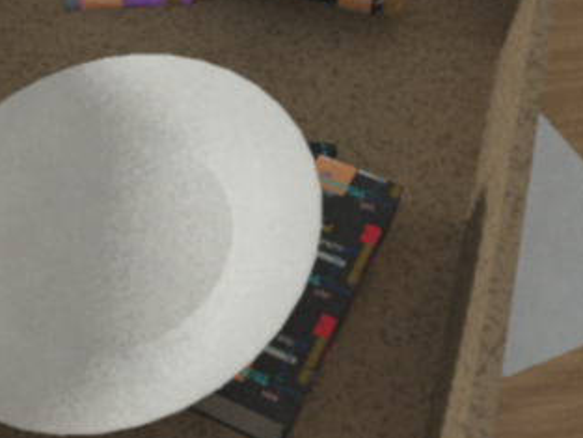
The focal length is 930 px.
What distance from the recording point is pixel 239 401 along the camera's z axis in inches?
18.51

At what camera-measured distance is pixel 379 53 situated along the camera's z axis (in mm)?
693

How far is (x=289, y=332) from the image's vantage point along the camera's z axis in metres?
0.50

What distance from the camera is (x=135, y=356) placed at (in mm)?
465

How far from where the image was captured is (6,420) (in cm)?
43.8

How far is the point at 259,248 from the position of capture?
48.4 cm
